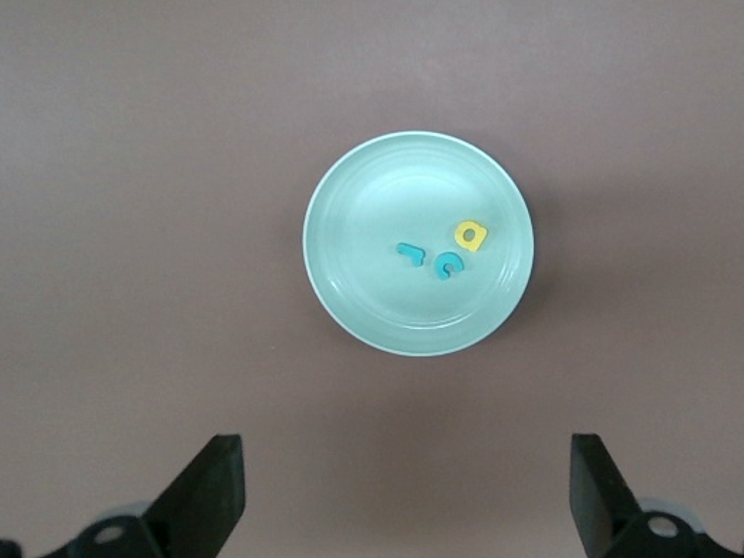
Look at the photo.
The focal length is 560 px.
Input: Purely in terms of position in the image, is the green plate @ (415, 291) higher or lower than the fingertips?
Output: The green plate @ (415, 291) is higher in the image.
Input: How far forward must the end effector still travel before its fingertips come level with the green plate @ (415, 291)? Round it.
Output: Something like 34 cm.
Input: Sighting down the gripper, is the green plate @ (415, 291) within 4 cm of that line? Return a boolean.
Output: true
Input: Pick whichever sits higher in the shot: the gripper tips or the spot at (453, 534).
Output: In the shot, the gripper tips appear higher than the spot at (453, 534).
